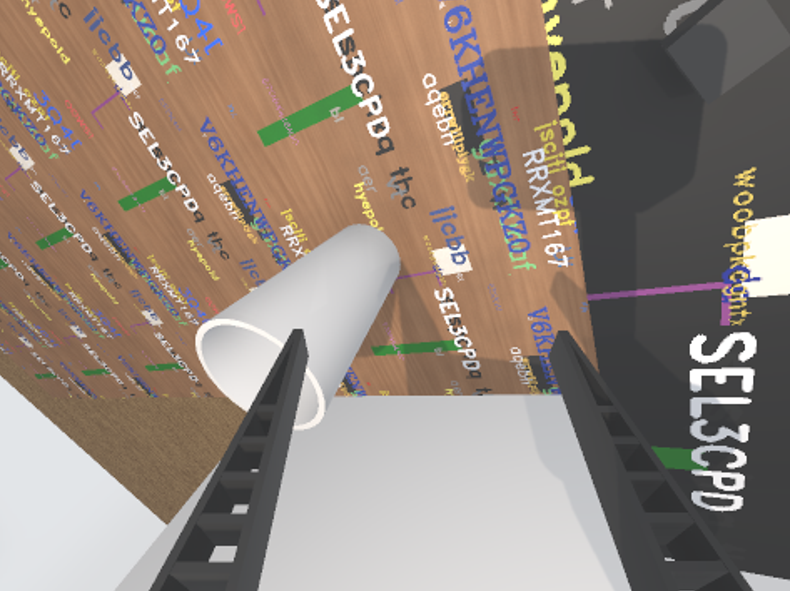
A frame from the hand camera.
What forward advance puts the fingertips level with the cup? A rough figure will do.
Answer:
0.05 m
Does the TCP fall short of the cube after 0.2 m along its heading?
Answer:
no
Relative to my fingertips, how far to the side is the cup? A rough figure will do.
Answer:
0.05 m left
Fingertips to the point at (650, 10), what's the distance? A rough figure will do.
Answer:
0.14 m
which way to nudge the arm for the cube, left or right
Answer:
right
